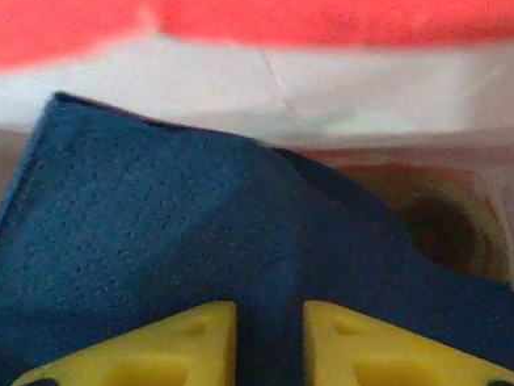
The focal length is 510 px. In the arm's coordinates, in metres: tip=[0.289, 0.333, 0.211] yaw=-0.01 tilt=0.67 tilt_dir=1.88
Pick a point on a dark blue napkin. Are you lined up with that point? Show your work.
Dark blue napkin: pixel (175, 217)
Going straight down, the gripper lands at: (272, 326)
Error right in the picture ≈ -0.015 m
Error up in the picture ≈ 0.020 m
Picture right, in the arm's axes = (cos(yaw), sin(yaw)) = (cos(-0.01), sin(-0.01)) = (1.000, -0.010)
Picture up, in the arm's axes = (-sin(yaw), cos(yaw)) = (0.010, 1.000)
Move = error right × picture right + error up × picture up = -0.015 × (1.000, -0.010) + 0.020 × (0.010, 1.000) = (-0.015, 0.020) m
New position = tip + move = (0.289, 0.333) + (-0.015, 0.020) = (0.274, 0.353) m
Length of the move = √((-0.015)² + 0.020²) = 0.025 m
Lined up (within 0.02 m)? 0.025 ≥ 0.02, so no
